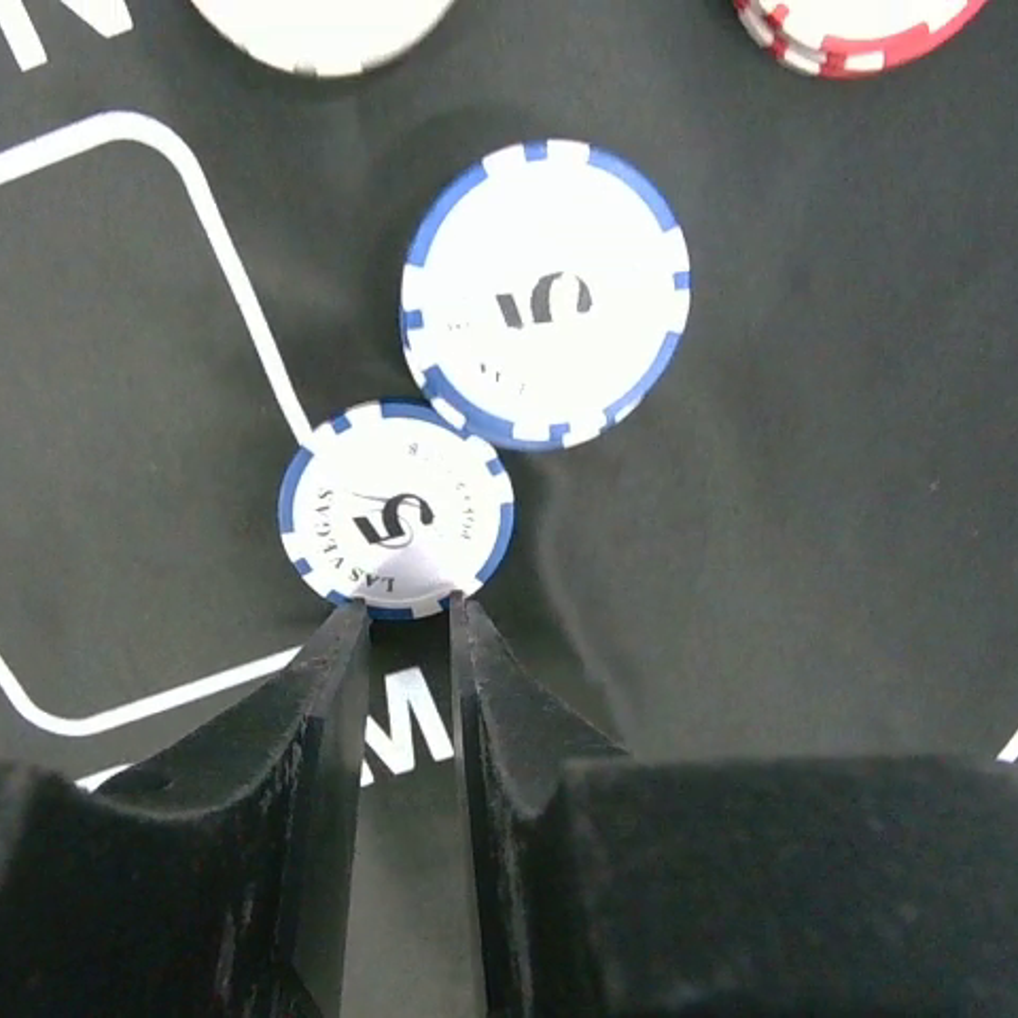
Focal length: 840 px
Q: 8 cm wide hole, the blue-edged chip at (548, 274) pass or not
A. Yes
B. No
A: A.
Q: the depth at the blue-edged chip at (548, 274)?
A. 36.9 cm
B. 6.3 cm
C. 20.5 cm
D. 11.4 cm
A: D.
